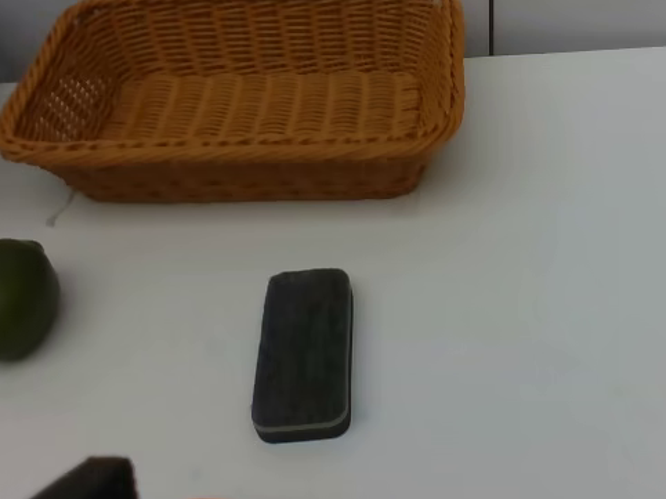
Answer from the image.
How far from the camera would you say the orange-tan basket seen at (238, 96) is? (Unit: cm) 64.3
Am I right that the eraser seen at (303, 353) is wider than 10 centimetres? Return a boolean. False
Depth to the eraser seen at (303, 353), please. (Unit: cm) 45.1
